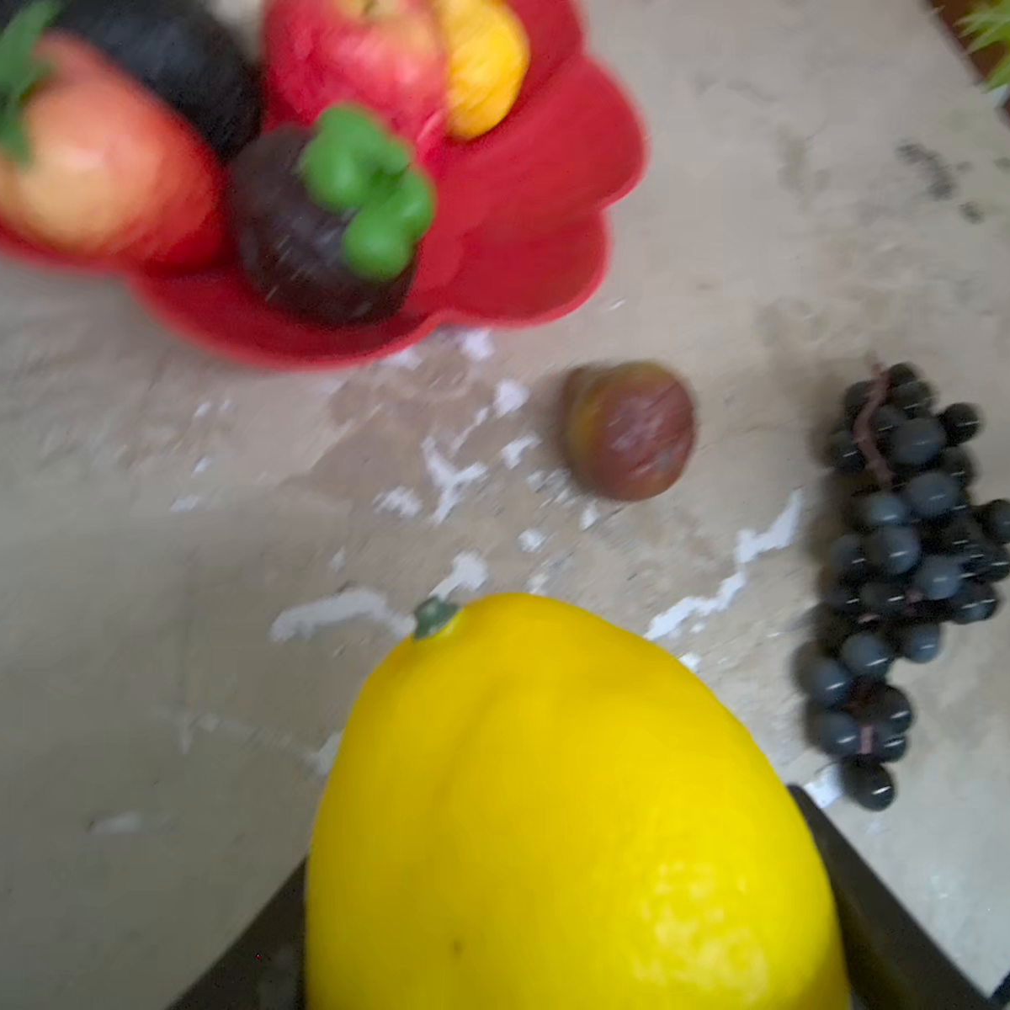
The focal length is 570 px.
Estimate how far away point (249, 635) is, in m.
0.181
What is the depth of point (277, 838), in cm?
16.6
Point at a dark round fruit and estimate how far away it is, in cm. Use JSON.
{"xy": [961, 418], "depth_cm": 27.1}
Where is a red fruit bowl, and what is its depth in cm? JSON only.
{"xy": [518, 243], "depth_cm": 24.9}
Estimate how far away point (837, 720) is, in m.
0.222
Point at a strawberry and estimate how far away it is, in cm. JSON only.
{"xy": [97, 173], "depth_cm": 15.3}
